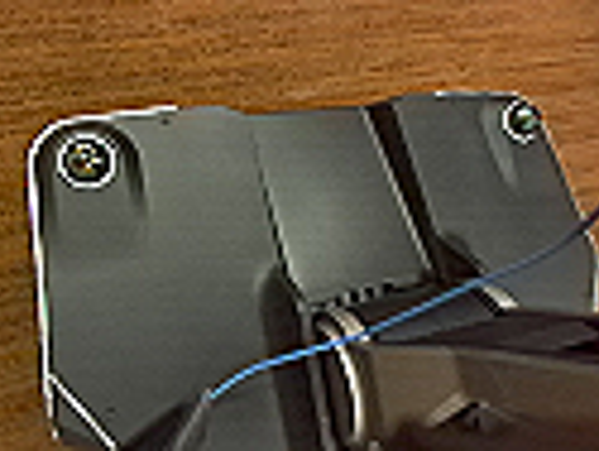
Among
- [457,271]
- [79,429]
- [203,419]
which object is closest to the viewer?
[203,419]

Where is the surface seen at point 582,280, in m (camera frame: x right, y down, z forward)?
(0.360, 0.070, 0.583)

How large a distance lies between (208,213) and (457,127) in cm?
35.1

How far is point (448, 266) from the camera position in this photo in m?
0.52

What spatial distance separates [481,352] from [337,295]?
221 millimetres

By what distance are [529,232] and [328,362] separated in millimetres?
352

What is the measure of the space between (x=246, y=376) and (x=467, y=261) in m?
0.28

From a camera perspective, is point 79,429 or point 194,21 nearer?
point 79,429

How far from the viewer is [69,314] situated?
0.38 m

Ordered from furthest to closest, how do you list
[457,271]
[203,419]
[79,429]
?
1. [457,271]
2. [79,429]
3. [203,419]

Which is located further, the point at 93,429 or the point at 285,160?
the point at 285,160

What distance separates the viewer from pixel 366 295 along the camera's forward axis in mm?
491

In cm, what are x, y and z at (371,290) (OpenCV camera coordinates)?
(8.0, 7.3, 49.6)

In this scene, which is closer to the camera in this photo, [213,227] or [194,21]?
[213,227]

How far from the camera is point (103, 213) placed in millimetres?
412

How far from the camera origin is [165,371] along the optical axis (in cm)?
38.9

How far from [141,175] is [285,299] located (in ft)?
0.64

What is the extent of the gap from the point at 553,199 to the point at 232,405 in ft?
1.62

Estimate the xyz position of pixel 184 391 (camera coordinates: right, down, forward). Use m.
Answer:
(-0.104, 0.150, 0.387)

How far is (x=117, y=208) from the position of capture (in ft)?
1.37

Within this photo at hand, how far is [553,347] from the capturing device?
291 mm

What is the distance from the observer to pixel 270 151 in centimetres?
53.4

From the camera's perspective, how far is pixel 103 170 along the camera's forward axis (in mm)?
416
